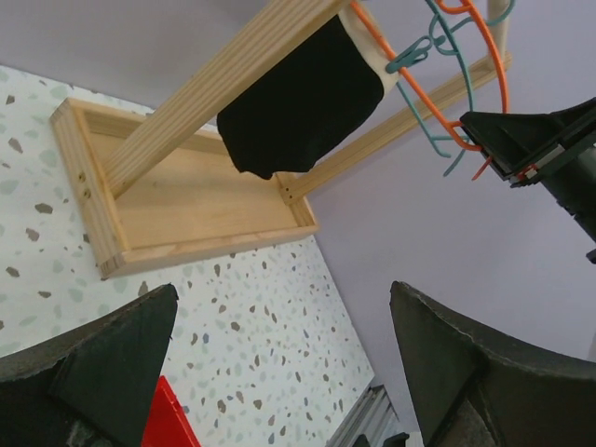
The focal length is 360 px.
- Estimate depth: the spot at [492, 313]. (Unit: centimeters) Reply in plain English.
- Close to 82.6 centimeters.
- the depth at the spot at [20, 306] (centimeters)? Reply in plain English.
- The camera is 37.3 centimeters from the spot at [20, 306].
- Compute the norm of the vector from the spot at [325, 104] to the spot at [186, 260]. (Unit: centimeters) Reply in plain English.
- Approximately 32.1 centimeters.
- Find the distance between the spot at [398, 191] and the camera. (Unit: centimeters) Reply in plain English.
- Roughly 91.1 centimeters from the viewpoint.
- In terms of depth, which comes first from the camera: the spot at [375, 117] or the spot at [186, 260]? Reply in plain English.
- Should be the spot at [186, 260].
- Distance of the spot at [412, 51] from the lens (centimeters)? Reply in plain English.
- Depth: 40.4 centimeters.
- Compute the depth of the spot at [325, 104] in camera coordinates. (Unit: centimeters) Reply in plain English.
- 42.5 centimeters.
